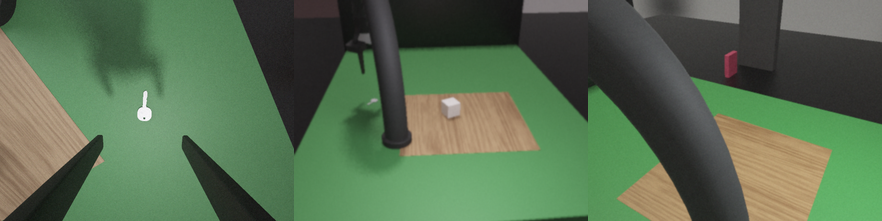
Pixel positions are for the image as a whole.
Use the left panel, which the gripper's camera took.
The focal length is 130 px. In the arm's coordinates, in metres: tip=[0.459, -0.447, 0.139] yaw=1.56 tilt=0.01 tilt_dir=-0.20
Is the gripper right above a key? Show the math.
Key: pixel (144, 110)
Where the gripper would land: (143, 114)
Gap right in the picture: about 0.002 m
Gap up in the picture: about 0.007 m
Picture right, in the arm's axes = (cos(yaw), sin(yaw)) = (cos(1.56), sin(1.56)) = (0.011, 1.000)
Picture up, in the arm's axes = (-sin(yaw), cos(yaw)) = (-1.000, 0.011)
Move = gap right * picture right + gap up * picture up = 0.002 * (0.011, 1.000) + 0.007 * (-1.000, 0.011) = (-0.007, 0.002) m
Target = tip + move = (0.459, -0.447) + (-0.007, 0.002) = (0.452, -0.445) m
Length of the move = sqrt((-0.007)^2 + 0.002^2) = 0.007 m
Lined up (within 0.02 m)? 0.007 < 0.02, so yes
